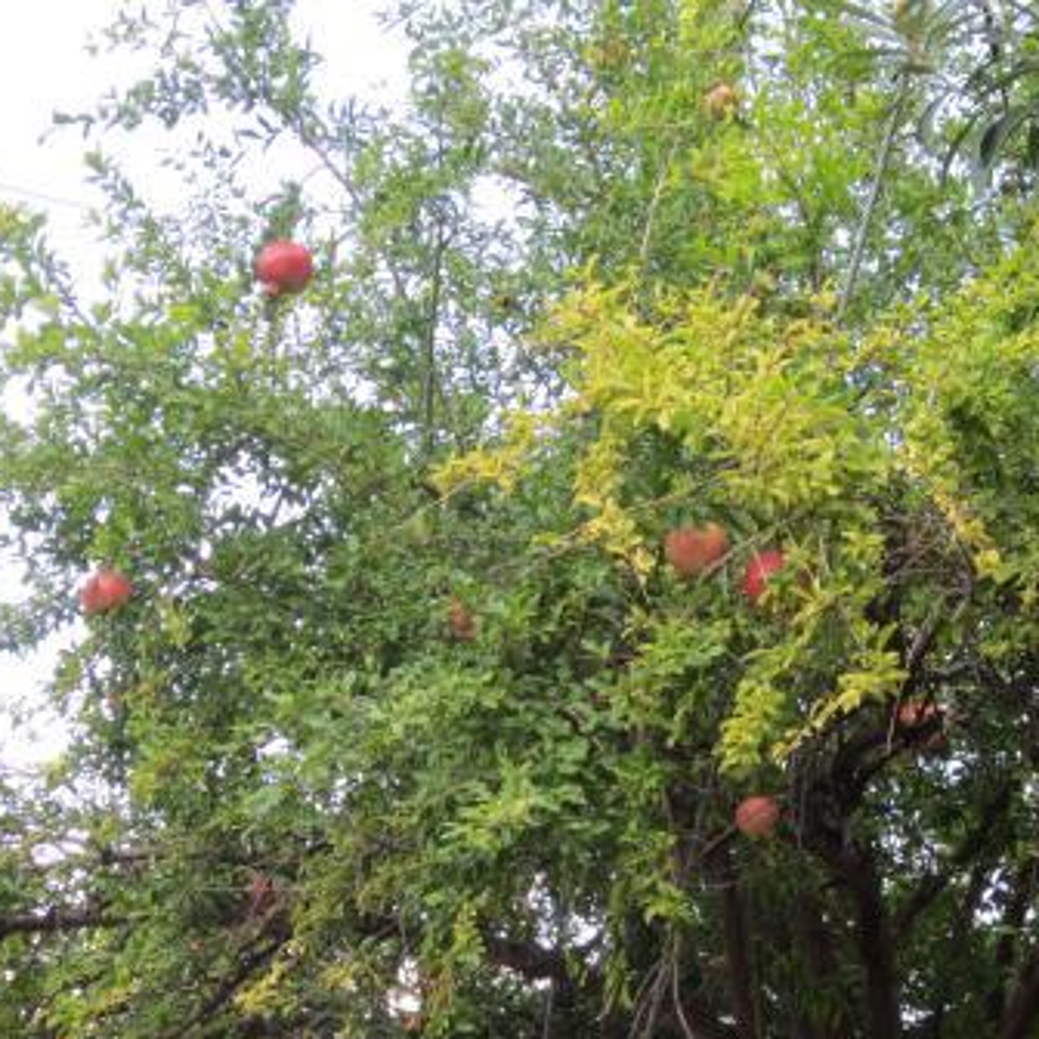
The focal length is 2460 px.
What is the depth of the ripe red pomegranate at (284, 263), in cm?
654.3
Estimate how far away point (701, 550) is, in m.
5.605
